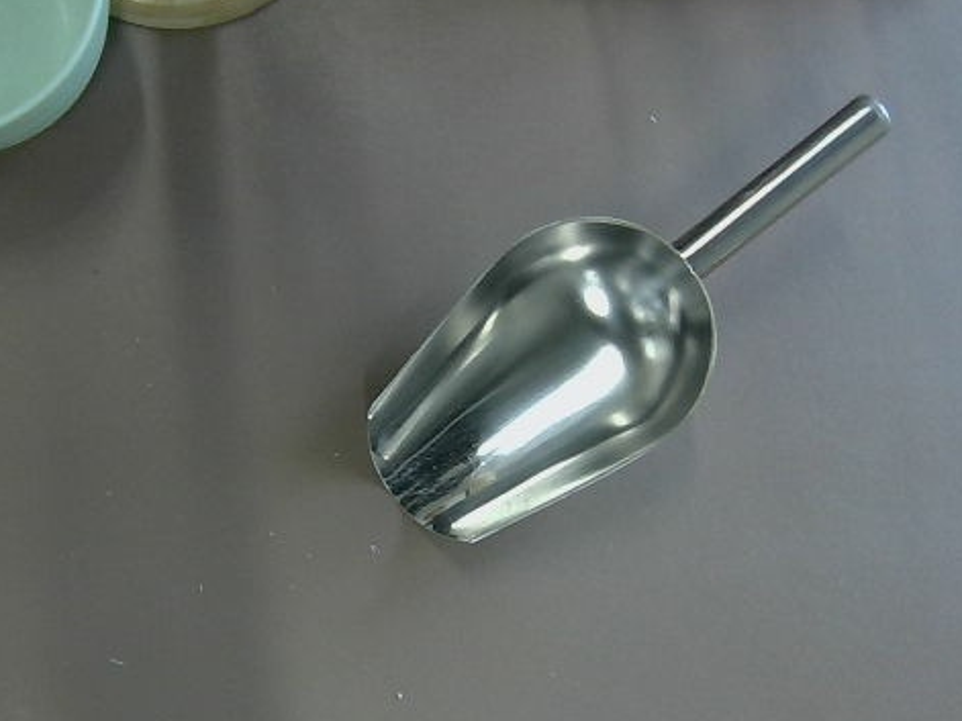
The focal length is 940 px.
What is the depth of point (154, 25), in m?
0.42
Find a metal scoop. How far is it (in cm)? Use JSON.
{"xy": [550, 382], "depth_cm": 38.2}
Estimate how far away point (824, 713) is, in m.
0.40
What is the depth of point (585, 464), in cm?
38.0
